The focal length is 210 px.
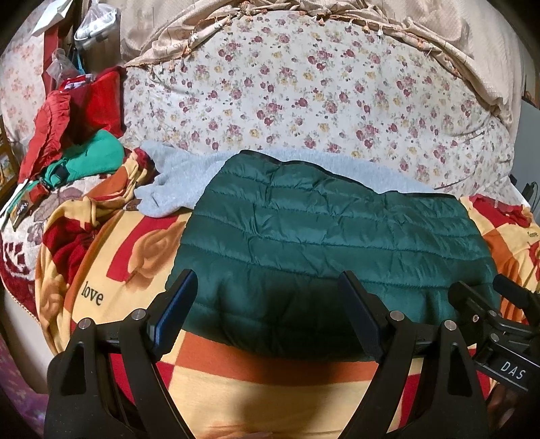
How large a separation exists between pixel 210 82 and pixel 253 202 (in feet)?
1.580

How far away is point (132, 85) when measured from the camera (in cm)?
50.8

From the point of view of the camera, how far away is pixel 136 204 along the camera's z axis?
38.6 centimetres

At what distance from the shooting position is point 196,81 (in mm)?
497

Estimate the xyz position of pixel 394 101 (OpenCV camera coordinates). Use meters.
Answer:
(0.347, -0.328, 0.423)

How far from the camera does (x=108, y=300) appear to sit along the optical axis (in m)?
0.213

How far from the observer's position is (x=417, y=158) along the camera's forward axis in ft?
1.437

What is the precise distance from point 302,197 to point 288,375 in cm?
20.0

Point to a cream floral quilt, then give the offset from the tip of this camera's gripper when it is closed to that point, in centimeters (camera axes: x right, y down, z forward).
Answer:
(303,98), offset (9.3, -34.6, 32.7)

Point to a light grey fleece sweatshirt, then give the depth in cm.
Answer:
(178, 182), 45.4 cm

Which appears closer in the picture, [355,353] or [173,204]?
[355,353]

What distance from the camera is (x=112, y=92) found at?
46.1 cm

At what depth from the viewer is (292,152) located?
46.1 centimetres

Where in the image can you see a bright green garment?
(90, 158)

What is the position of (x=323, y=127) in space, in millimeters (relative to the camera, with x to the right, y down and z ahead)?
(138, -232, 467)

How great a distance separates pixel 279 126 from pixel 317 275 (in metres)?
0.420

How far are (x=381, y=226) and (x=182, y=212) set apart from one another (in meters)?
0.327

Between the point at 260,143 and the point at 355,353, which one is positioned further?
the point at 260,143

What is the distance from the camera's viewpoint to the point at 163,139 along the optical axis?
522mm

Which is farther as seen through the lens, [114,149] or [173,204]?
[114,149]
